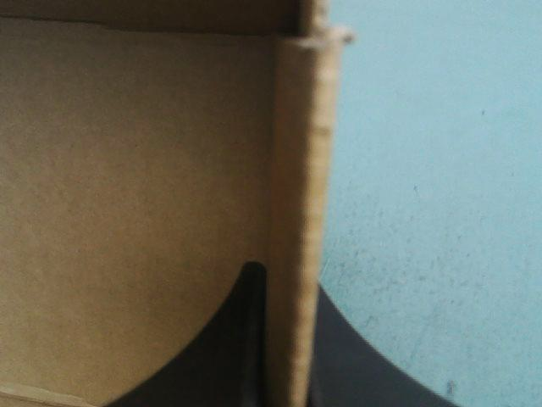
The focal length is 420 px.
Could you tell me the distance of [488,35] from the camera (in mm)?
364

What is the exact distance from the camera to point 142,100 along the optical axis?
151mm

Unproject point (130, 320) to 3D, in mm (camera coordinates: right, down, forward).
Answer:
(-56, 55, 170)

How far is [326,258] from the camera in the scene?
1.040ft

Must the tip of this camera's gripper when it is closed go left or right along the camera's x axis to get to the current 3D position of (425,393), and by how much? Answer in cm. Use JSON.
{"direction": "right", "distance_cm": 2.2}

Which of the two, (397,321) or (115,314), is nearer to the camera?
(115,314)

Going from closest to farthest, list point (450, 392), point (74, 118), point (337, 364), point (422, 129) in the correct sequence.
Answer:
point (337, 364)
point (74, 118)
point (450, 392)
point (422, 129)

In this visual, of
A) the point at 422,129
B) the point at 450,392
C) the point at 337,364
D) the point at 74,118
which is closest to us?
the point at 337,364

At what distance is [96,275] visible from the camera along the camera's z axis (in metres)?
0.17

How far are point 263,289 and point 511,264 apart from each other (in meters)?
0.28

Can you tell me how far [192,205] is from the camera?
15.6cm

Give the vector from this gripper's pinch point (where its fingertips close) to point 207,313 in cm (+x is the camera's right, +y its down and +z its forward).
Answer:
(-2.7, 2.0, 4.5)

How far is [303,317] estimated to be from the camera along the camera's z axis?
0.09 metres

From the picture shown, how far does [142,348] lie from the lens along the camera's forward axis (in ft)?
0.57

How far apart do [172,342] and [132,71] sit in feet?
0.35

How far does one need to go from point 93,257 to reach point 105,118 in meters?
0.05

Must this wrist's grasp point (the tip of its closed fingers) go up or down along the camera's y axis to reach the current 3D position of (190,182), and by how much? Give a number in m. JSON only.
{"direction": "up", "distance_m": 0.033}

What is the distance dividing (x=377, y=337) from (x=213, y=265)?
189mm

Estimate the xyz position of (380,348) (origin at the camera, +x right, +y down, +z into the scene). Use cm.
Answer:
(7.8, 11.7, 30.0)

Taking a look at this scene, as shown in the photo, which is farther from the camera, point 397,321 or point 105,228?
point 397,321

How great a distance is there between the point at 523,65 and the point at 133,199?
34.6 cm

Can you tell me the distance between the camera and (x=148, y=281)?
165 millimetres

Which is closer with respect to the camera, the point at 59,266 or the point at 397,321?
the point at 59,266

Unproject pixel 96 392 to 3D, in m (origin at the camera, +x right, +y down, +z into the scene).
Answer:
(-0.075, 0.089, 0.181)

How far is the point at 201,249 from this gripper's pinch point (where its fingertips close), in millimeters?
47

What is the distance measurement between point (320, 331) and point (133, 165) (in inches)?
3.95

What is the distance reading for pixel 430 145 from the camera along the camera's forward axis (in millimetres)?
338
